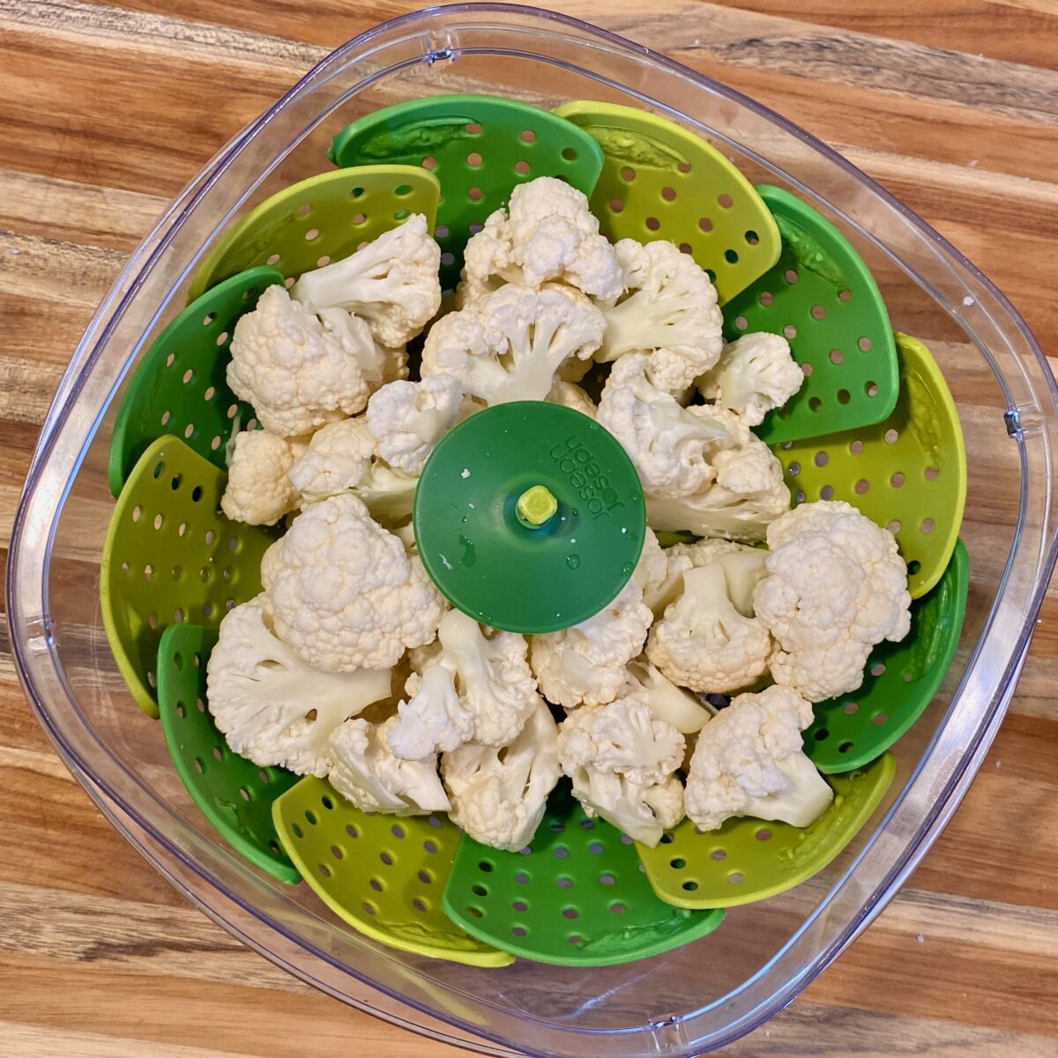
Prompt: Estimate depth: pixel x=127, y=337. (in cm) Digits only.
Response: 40.8

Prompt: What's the z-distance of the green steamer basket at pixel x=234, y=554 from the camera (cm)? Digits only.
Response: 46.1

Prompt: Please tell me the depth of the green center knob at pixel x=529, y=517 as seen from the camera. (in cm) Digits only.
Response: 40.0

Prompt: The white cauliflower piece at pixel x=830, y=596 is how far from the camera (cm)? Digits only.
Response: 41.8

Prompt: Work out how far the silicone steamer petal at pixel x=567, y=894 is from the camera's viewpoint. (in cm) Digits only.
Response: 44.4

Prompt: What's the distance from my viewpoint to pixel x=1041, y=499 (cm)? Digits only.
Response: 42.7

Prompt: Could you check if pixel x=244, y=646 is closer to the camera than 30 centimetres? Yes or no?
Response: no

Prompt: What depth does the camera see pixel x=320, y=363 at (cm)? Digits only.
Response: 42.1

